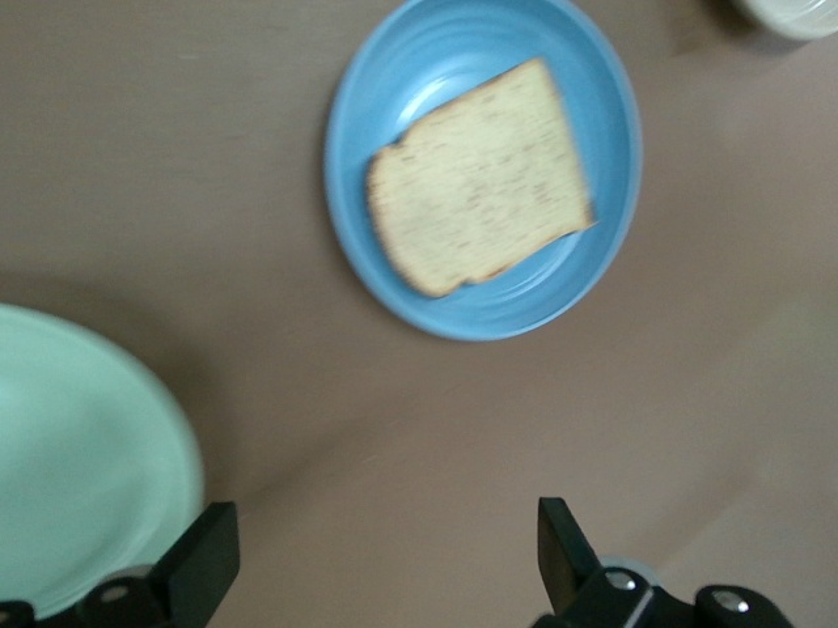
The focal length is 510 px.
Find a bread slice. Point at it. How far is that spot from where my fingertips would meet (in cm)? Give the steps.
Where the fingertips would meet: at (391, 511), depth ≈ 16.4 cm
Bread slice: at (481, 183), depth ≈ 29.5 cm
Ahead = object depth - fingertip depth = 29.5 - 16.4 = 13.1 cm
Right of the fingertips ≈ 4.4 cm
Down from the fingertips ≈ -14.1 cm
Distance = √(ahead² + right² + down²) = √(13.1² + 4.4² + (-14.1)²) = 19.7 cm
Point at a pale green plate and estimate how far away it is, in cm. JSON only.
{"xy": [102, 483], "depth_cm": 26.6}
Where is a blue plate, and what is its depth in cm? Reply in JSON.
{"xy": [435, 49], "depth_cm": 28.0}
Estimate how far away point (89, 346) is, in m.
0.24
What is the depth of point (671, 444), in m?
0.43
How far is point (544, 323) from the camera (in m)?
0.33
